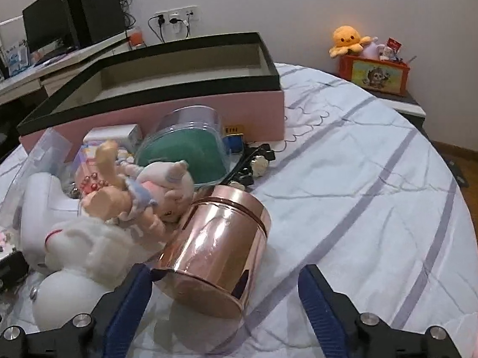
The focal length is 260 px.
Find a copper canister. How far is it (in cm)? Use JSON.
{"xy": [210, 260], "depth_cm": 10.2}
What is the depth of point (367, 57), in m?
0.90
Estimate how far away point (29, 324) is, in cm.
11.8
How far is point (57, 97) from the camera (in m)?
0.28
